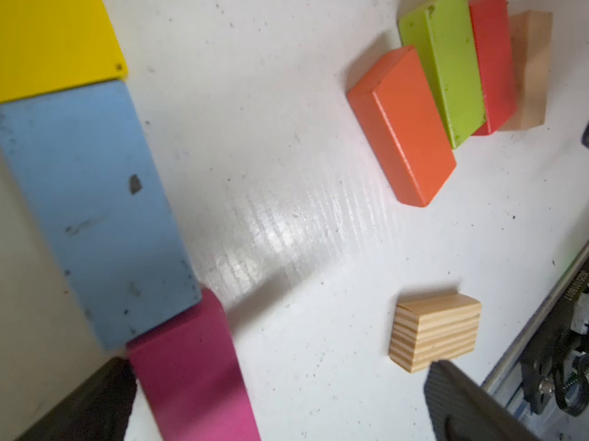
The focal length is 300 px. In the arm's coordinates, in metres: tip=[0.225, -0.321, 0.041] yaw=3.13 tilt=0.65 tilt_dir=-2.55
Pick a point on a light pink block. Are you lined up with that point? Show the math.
Light pink block: pixel (181, 357)
Spot straight below the gripper: (245, 334)
Gap right in the image ≈ -0.027 m
Gap up in the image ≈ 0.008 m, after correcting for the viewing angle (in raw pixels, the point is below the landing spot)
Image right, in the arm's axes = (cos(yaw), sin(yaw)) = (cos(3.13), sin(3.13)) = (-1.000, 0.012)
Image up, in the arm's axes = (-sin(yaw), cos(yaw)) = (-0.012, -1.000)
Move = gap right × image right + gap up × image up = -0.027 × (-1.000, 0.012) + 0.008 × (-0.012, -1.000) = (0.027, -0.008) m
Goal = tip + move = (0.225, -0.321) + (0.027, -0.008) = (0.252, -0.329) m
Length of the move = √(0.027² + (-0.008)²) = 0.028 m
Lined up (within 0.02 m)? 0.028 ≥ 0.02, so no
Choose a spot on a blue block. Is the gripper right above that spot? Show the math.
Blue block: pixel (69, 138)
Spot straight below the gripper: (245, 334)
Gap right in the image ≈ -0.051 m
Gap up in the image ≈ 0.067 m
Image right, in the arm's axes = (cos(yaw), sin(yaw)) = (cos(3.13), sin(3.13)) = (-1.000, 0.012)
Image up, in the arm's axes = (-sin(yaw), cos(yaw)) = (-0.012, -1.000)
Move = gap right × image right + gap up × image up = -0.051 × (-1.000, 0.012) + 0.067 × (-0.012, -1.000) = (0.050, -0.068) m
Goal = tip + move = (0.225, -0.321) + (0.050, -0.068) = (0.275, -0.389) m
Length of the move = √(0.050² + (-0.068)²) = 0.084 m
Lined up (within 0.02 m)? 0.084 ≥ 0.02, so no
